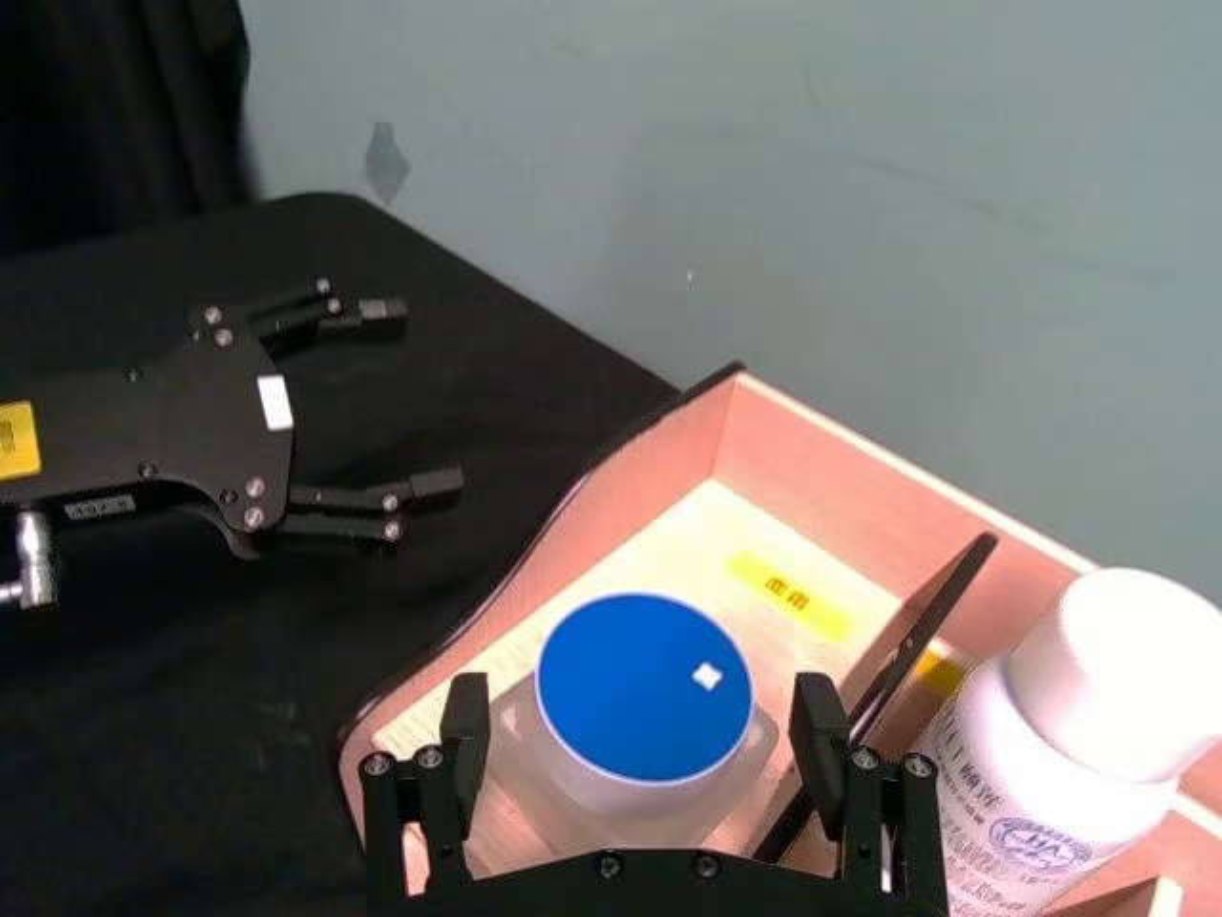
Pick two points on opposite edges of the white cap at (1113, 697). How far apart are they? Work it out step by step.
Actual span ≈ 4.0 cm
Edge pixels: (1066, 753), (1199, 598)
Span in pixels = √((1199 − 1066)² + (753 − 598)²) = 204 px
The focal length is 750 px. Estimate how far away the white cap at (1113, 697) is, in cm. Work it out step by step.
Distance from the camera = focal length × actual span ÷ span in pixels = 750 × 4.0 ÷ 204 = 14.7 cm
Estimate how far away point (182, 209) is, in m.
0.773
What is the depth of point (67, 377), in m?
0.234
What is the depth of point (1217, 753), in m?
0.224
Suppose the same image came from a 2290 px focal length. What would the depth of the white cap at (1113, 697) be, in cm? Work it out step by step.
Distance from the camera = focal length × actual span ÷ span in pixels = 2290 × 4.0 ÷ 204 = 44.9 cm
